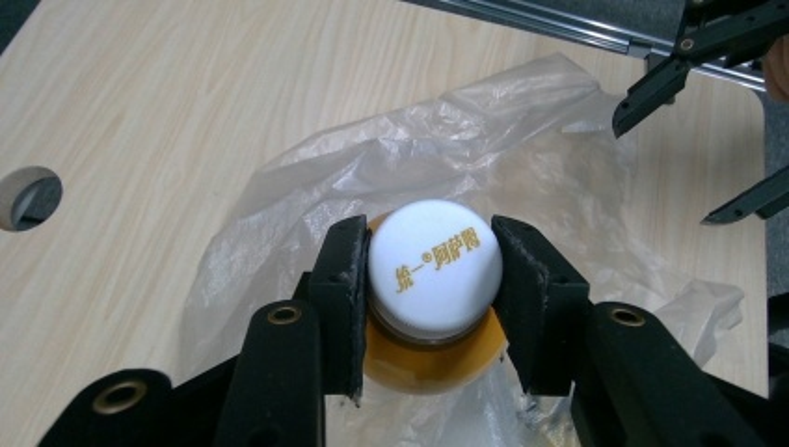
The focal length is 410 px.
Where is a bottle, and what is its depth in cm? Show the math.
Location: (436, 339)
Edges: (433, 392), (440, 202)
Apparent span = √((440 − 433)² + (392 − 202)²) = 190 px
Physical span ≈ 4.9 cm
Distance = focal length × physical span / apparent span = 410 × 4.9 / 190 = 10.6 cm
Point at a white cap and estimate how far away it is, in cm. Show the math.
Location: (434, 265)
Edges: (435, 200), (435, 341)
Apparent span = 341 − 200 = 141 px
Physical span ≈ 3.3 cm
Distance = focal length × physical span / apparent span = 410 × 3.3 / 141 = 9.6 cm
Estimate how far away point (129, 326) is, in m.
0.258
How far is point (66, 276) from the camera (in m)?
0.267
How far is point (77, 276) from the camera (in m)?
0.267
